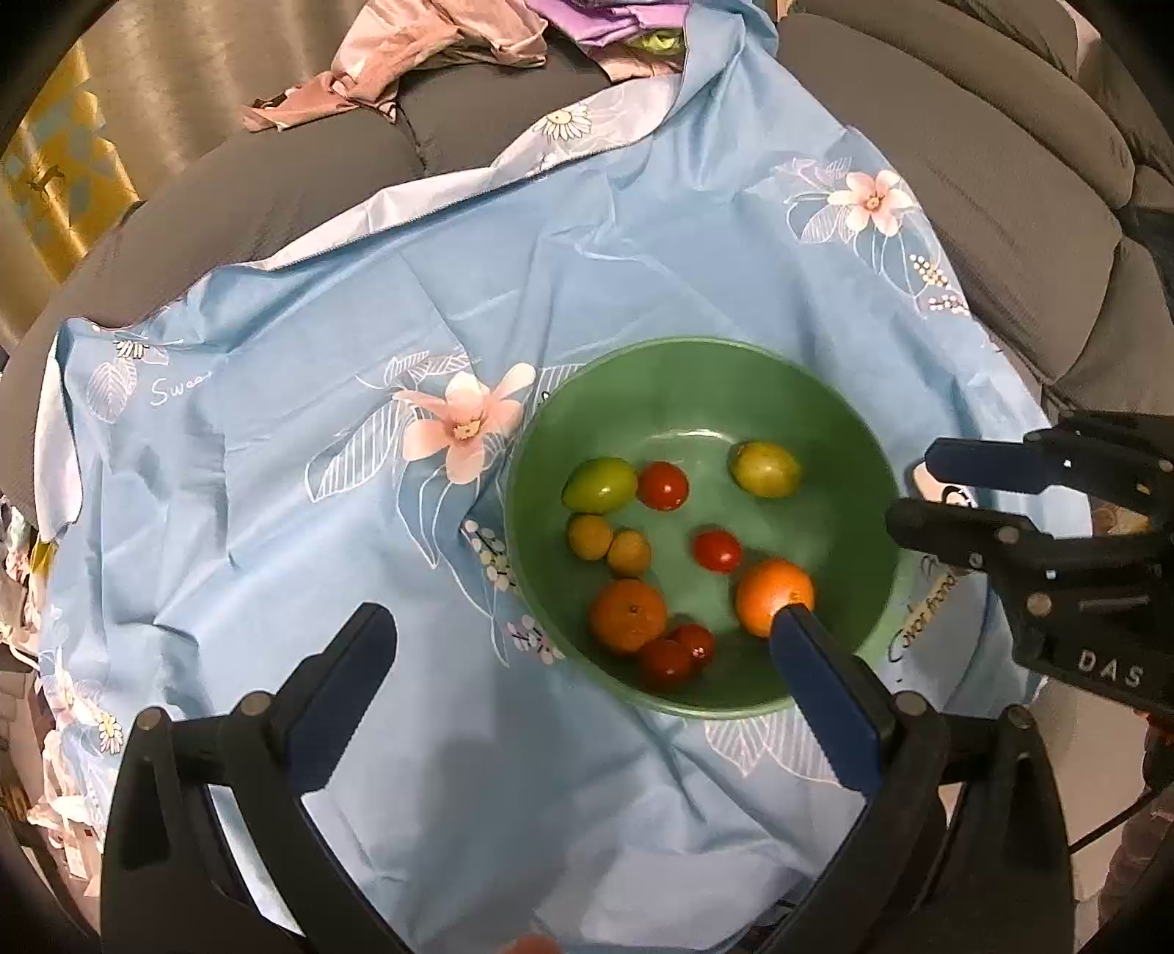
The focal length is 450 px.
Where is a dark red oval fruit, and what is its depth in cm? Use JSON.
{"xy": [662, 488], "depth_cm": 26.8}
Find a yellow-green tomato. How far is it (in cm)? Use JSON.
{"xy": [601, 485], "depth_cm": 26.3}
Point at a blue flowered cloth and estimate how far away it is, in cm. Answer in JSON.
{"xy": [291, 448], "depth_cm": 30.3}
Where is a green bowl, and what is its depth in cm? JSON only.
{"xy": [682, 402], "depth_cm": 27.9}
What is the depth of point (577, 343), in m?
0.347
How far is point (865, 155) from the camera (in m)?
0.393
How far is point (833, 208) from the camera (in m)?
0.431
